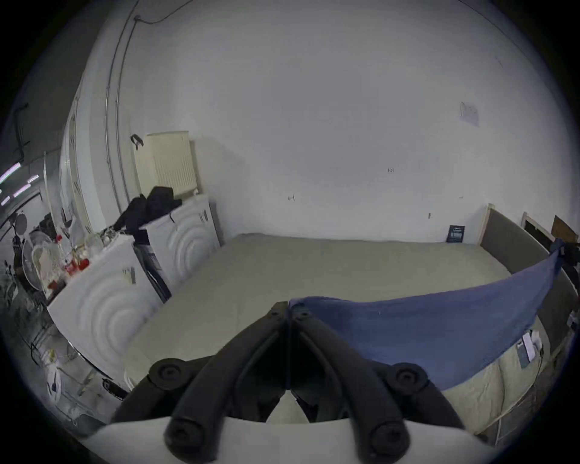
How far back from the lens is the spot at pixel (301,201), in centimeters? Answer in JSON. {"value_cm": 111.1}
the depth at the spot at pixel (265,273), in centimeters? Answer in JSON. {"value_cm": 83.6}
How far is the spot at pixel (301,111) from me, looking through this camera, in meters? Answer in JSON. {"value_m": 0.858}
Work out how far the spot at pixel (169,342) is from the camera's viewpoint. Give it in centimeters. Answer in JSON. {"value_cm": 45.7}
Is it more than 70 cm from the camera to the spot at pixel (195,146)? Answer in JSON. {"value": true}
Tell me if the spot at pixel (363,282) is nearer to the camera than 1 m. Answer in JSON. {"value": true}
